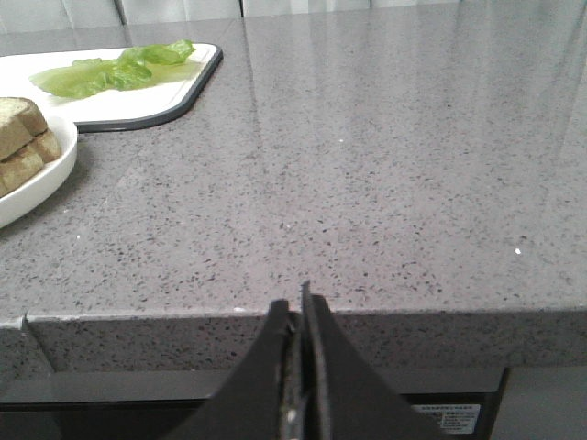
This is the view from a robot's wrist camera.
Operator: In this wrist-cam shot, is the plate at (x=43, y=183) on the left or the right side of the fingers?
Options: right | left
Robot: left
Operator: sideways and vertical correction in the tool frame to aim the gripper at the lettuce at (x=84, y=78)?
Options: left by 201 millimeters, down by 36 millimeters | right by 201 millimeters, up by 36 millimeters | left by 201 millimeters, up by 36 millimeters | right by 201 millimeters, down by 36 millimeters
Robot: left by 201 millimeters, up by 36 millimeters
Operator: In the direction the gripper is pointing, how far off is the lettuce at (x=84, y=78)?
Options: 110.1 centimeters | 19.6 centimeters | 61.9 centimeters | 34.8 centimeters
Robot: 34.8 centimeters
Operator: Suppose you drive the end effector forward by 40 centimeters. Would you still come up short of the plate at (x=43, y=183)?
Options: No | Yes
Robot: No
